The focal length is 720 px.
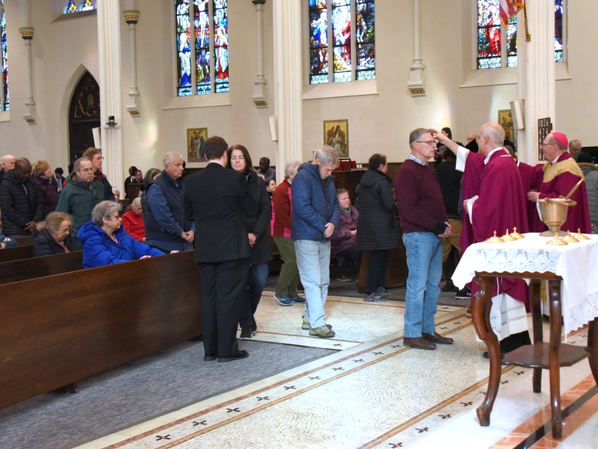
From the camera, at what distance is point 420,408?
413 centimetres

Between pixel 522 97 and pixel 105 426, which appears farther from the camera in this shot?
pixel 522 97

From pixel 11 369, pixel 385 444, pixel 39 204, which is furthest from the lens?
pixel 39 204

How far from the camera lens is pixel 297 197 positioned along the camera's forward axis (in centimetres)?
592

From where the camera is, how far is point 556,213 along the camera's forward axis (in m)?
3.97

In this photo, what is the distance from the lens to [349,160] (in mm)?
14882

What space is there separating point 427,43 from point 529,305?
10999 mm

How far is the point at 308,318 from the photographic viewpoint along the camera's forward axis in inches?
247

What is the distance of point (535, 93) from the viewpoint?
9.63 meters

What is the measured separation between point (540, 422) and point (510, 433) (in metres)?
0.24

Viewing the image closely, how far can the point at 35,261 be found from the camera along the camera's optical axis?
558 cm

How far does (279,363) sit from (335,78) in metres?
12.5

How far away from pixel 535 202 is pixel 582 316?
1.96 m

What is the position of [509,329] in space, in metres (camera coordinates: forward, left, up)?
(4.88, -1.42, -0.71)

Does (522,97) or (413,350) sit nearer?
(413,350)

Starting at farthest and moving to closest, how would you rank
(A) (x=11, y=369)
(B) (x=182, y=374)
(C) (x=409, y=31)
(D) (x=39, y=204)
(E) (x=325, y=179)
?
1. (C) (x=409, y=31)
2. (D) (x=39, y=204)
3. (E) (x=325, y=179)
4. (B) (x=182, y=374)
5. (A) (x=11, y=369)

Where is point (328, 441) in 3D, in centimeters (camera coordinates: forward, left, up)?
(365, -15, -110)

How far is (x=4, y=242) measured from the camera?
687 centimetres

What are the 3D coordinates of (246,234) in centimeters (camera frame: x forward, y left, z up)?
(539, 39, -7)

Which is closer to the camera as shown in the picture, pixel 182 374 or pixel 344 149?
pixel 182 374

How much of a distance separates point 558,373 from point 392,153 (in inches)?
490

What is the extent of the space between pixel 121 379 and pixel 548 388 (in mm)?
2868

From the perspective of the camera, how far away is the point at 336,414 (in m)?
4.08
